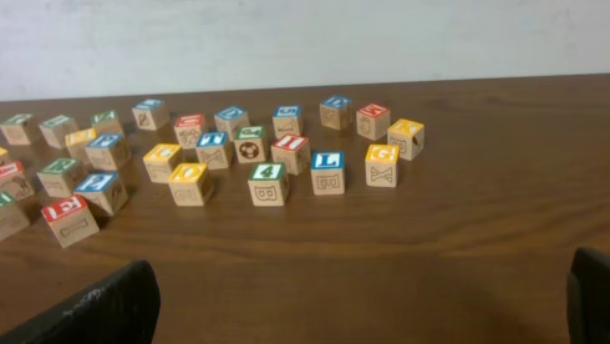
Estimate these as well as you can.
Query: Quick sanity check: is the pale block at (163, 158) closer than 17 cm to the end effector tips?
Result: no
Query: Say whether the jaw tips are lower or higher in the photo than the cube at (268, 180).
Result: lower
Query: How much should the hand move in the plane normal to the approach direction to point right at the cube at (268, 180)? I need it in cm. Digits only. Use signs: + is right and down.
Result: [-8.1, 11.2]
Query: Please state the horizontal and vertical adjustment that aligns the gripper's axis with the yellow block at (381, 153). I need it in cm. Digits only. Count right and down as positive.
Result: [2.4, 10.1]
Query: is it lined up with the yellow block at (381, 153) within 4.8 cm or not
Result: no
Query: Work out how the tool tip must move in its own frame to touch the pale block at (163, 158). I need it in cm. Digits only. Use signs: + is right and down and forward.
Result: [-19.8, 11.3, 29.7]
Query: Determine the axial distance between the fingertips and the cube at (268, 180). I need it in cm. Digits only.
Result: 25.3
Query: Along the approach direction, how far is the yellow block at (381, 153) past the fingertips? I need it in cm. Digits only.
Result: 28.5
